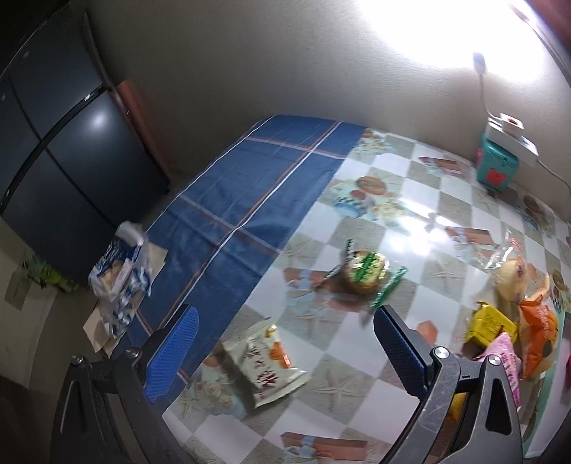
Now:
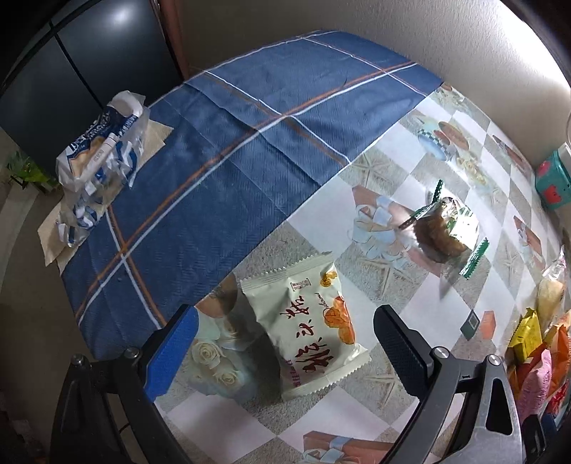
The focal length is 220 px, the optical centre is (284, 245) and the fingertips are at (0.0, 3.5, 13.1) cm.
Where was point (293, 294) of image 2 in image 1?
[250, 345]
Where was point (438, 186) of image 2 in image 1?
[348, 245]
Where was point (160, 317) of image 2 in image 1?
[183, 373]
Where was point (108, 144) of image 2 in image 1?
[126, 267]
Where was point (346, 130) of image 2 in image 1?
[277, 227]
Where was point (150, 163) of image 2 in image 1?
[158, 278]
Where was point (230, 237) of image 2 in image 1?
[214, 320]
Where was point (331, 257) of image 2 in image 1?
[271, 320]
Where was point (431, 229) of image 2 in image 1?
[344, 280]
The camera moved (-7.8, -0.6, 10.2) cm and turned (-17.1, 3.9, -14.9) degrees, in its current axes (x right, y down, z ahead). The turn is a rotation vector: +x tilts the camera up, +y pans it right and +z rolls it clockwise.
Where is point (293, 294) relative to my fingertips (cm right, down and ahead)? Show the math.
In image 1: (250, 345)
Lens distortion: too large to triangulate
Depth: about 13.9 cm
Right of the camera = (x - centre x) * depth / focal length = (293 - 284) * 13.9 / 220 = 0.6 cm
Down from the camera = (y - centre y) * depth / focal length = (294 - 245) * 13.9 / 220 = 3.1 cm
Offset = (right, down, depth) - fingertips = (0.6, 3.1, 13.9) - (0.0, 3.5, 13.1) = (0.6, -0.4, 0.8) cm
Between the fingers? maybe
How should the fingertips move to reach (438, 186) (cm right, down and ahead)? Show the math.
In image 1: (348, 245)
Lens distortion: too large to triangulate
Depth: about 16.9 cm
Right of the camera: about 14.9 cm
Down from the camera: about -5.7 cm
Offset = (right, down, depth) - fingertips = (14.9, -5.7, 16.9) - (0.0, 3.5, 13.1) = (14.9, -9.2, 3.8) cm
Between the fingers? no
